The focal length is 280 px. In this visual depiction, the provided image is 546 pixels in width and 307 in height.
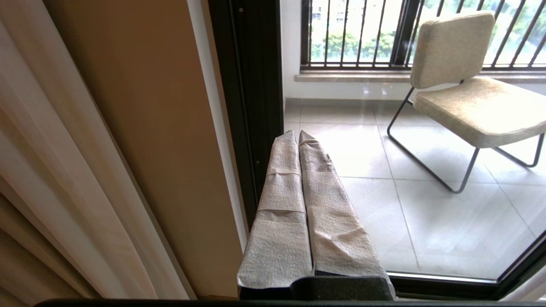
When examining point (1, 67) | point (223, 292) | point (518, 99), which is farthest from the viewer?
point (518, 99)

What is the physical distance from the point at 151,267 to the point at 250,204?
12.14 inches

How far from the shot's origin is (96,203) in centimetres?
53.8

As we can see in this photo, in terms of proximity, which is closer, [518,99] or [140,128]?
[140,128]

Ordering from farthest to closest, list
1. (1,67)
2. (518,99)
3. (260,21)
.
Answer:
(518,99), (260,21), (1,67)

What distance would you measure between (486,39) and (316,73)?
1.033 meters

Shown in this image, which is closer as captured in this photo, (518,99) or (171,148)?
(171,148)

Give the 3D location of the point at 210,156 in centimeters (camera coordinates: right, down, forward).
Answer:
(-14.0, -1.4, 60.1)

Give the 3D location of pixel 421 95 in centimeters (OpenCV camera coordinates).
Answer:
(85.6, -39.5, 161.4)

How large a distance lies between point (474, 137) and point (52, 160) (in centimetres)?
160.2

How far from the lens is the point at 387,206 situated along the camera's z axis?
1498 mm

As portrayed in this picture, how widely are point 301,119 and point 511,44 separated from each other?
60.19 inches

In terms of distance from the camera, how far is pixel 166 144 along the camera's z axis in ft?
1.951

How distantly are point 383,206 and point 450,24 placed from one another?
1.047m

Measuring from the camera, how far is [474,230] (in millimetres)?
1290

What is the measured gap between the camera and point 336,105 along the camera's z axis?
219.4 centimetres

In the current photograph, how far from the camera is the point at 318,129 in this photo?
1.976 m

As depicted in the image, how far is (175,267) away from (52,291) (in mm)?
299

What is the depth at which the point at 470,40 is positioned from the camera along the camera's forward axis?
1.572 metres

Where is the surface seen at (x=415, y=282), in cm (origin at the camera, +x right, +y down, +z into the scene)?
(56.7, 48.2, 112.2)

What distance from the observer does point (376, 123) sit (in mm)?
2015

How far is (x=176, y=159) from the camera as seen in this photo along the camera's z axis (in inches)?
24.42

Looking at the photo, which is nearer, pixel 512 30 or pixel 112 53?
pixel 112 53
